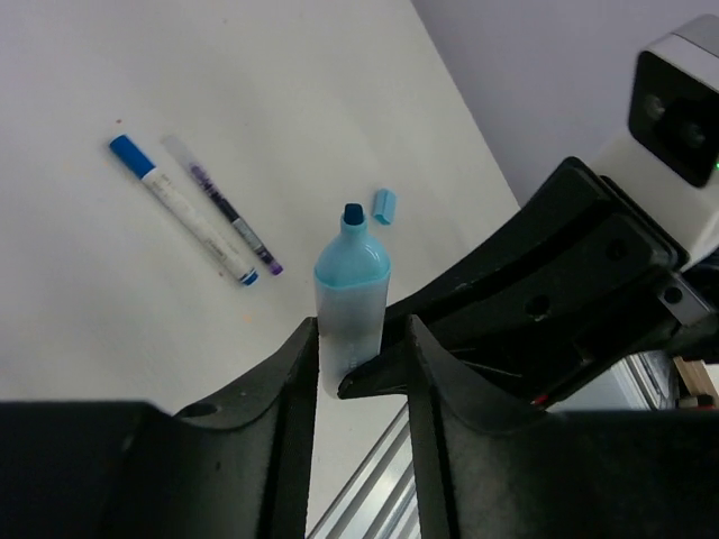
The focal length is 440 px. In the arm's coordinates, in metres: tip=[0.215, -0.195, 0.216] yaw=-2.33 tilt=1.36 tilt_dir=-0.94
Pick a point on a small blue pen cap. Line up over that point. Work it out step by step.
Small blue pen cap: at (124, 146)
Where the gripper would land: (361, 326)
Gap right in the picture ≈ -0.060 m
Gap up in the picture ≈ 0.169 m
Picture right, in the arm's axes = (cos(yaw), sin(yaw)) = (cos(-2.33), sin(-2.33)) = (-0.688, -0.725)
Picture up, in the arm's axes = (-sin(yaw), cos(yaw)) = (0.725, -0.688)
Move = gap right × picture right + gap up × picture up = -0.060 × (-0.688, -0.725) + 0.169 × (0.725, -0.688) = (0.164, -0.073) m
Target = tip + move = (0.215, -0.195) + (0.164, -0.073) = (0.379, -0.268) m
Length of the move = √(0.164² + (-0.073)²) = 0.180 m
Lined up to begin with (within 0.02 m)? 0.180 ≥ 0.02, so no
